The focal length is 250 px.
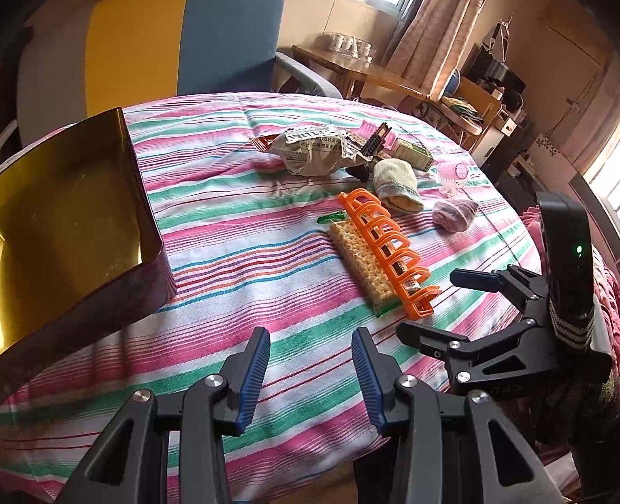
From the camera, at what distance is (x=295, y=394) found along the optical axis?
141mm

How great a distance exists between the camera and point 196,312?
0.16 metres

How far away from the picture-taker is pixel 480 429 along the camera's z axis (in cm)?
4.6

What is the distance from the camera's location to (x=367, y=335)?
0.357ft

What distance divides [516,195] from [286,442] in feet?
8.60

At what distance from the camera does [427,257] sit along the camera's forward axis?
10.04 inches

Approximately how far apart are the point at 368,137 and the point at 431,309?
33.0 centimetres

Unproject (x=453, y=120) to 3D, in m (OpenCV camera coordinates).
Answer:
(0.934, -0.878, 1.275)

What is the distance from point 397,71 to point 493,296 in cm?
154.1

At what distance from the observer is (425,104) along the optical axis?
4.419 feet

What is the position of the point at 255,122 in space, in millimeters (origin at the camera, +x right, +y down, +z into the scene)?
(-82, -199, 339)

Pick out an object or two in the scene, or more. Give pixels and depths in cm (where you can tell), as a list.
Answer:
- wooden side table (356, 69): 77.0 cm
- gold-lined box (60, 227)

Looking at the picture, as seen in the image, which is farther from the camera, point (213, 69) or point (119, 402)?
point (213, 69)

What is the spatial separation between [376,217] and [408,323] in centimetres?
10.6

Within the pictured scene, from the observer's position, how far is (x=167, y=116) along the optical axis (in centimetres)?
30.2

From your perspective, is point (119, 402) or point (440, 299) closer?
point (119, 402)

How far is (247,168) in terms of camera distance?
0.875 ft
